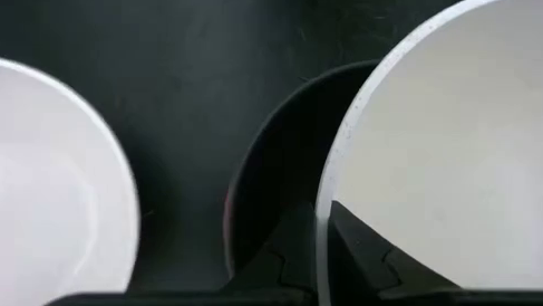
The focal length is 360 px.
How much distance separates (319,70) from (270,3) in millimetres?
59

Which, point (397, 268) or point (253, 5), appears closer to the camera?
point (397, 268)

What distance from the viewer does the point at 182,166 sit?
0.766 ft

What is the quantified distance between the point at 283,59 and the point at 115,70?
111 mm

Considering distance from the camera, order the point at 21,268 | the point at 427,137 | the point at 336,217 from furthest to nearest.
the point at 21,268
the point at 427,137
the point at 336,217

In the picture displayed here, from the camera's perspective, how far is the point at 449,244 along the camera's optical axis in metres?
0.132

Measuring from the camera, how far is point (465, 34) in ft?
0.370

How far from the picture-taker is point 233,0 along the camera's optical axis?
0.252m

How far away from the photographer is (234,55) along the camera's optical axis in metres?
0.247

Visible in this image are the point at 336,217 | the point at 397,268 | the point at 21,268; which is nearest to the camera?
the point at 397,268

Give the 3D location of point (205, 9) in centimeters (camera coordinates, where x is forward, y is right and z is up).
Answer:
(24.9, -4.5, 9.8)

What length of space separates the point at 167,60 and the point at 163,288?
145mm

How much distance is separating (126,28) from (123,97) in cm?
4.7

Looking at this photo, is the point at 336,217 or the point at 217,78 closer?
the point at 336,217

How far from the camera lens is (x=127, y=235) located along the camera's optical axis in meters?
0.157

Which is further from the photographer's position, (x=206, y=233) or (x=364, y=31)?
(x=364, y=31)

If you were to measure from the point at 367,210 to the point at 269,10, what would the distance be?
181 mm

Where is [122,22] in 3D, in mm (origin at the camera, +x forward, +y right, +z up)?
(241, -98, 86)

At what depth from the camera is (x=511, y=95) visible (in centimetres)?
13.2

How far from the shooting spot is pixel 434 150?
133mm

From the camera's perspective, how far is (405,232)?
0.128 metres

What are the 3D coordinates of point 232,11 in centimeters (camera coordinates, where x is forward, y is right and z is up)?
(25.1, -2.7, 9.7)
